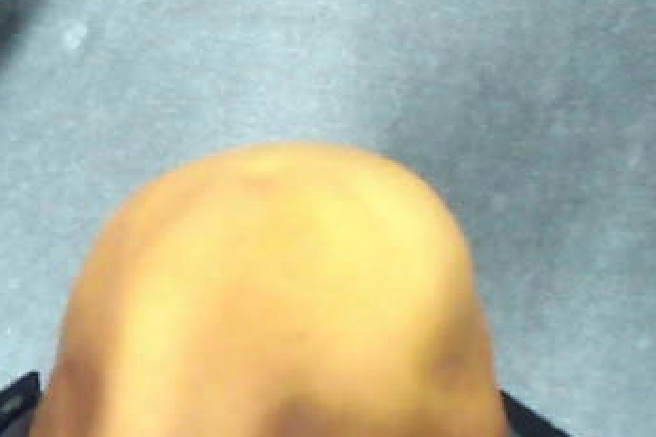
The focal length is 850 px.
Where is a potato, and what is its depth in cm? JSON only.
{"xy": [267, 403], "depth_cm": 8.2}
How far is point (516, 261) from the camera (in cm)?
24.0
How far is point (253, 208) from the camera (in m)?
0.09
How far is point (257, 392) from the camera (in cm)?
8.2
